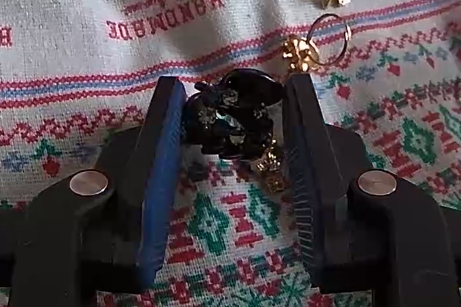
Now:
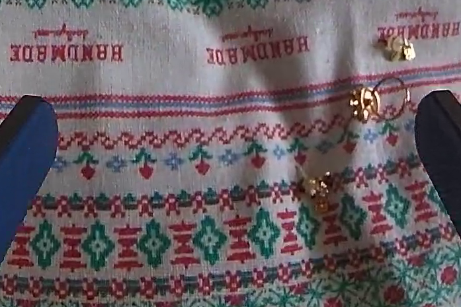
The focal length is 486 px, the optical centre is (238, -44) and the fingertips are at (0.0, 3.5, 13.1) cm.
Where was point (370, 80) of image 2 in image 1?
[302, 30]
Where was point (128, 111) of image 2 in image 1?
[23, 99]
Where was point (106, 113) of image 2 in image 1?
out of view
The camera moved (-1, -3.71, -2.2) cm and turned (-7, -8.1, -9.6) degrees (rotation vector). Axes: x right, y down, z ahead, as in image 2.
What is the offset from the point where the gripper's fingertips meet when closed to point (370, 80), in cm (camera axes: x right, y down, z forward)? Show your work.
Same point in image 1: (302, 30)
Lens distortion: small
With the camera's turn undone = (302, 30) rotated by (7, 8.1, 9.6) degrees = (364, -13)
Parallax in y = -13 − 80 = -93 px
Pixels from centre = -13 − (-44) = 31 px
Depth = (focal length × move down − pixels from centre × move ahead) ÷ parallax = (486 × (-3.71) − 31 × (-2.2)) ÷ (-93) = (-1803.06 − (-68.2)) ÷ (-93) = -1734.86 ÷ (-93) = 18.7 cm
Right of the camera ≈ 5.3 cm
Down from the camera ≈ 5.0 cm
Offset = (right, down, depth) − fingertips = (5.3, 5.0, 18.7) − (0.0, 3.5, 13.1) = (5.3, 1.5, 5.6) cm
Would closing now pinch that exact spot? no
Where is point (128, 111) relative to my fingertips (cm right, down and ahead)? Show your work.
Same point in image 1: (23, 99)
Lens distortion: noticeable, but triangulation still works here
With the camera's turn undone = (23, 99) rotated by (7, 8.1, 9.6) degrees = (90, 2)
Parallax in y = 2 − 111 = -109 px
Pixels from centre = 2 − (-44) = 46 px
Depth = (focal length × move down − pixels from centre × move ahead) ÷ parallax = (486 × (-3.71) − 46 × (-2.2)) ÷ (-109) = (-1803.06 − (-101.2)) ÷ (-109) = -1701.86 ÷ (-109) = 15.6 cm
Right of the camera ≈ -3.7 cm
Down from the camera ≈ 5.2 cm
Offset = (right, down, depth) − fingertips = (-3.7, 5.2, 15.6) − (0.0, 3.5, 13.1) = (-3.7, 1.7, 2.5) cm
Would closing now pinch that exact spot? no
